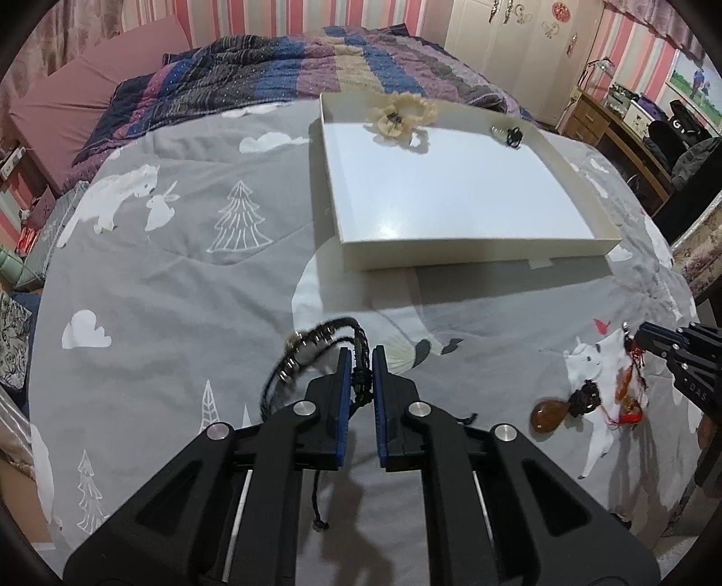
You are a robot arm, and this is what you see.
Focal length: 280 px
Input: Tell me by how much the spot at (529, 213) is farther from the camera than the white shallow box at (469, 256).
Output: ~5.4 centimetres
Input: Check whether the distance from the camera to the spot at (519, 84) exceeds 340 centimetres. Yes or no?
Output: No
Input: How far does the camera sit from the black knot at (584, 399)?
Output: ~14.4 centimetres
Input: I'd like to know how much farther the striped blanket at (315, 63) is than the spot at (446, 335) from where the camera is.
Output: ~79.5 centimetres
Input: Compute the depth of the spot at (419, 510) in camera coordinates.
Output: ~12.2 centimetres
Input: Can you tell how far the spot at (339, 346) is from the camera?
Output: ~16.7 centimetres
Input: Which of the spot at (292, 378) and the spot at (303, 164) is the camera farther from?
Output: The spot at (303, 164)
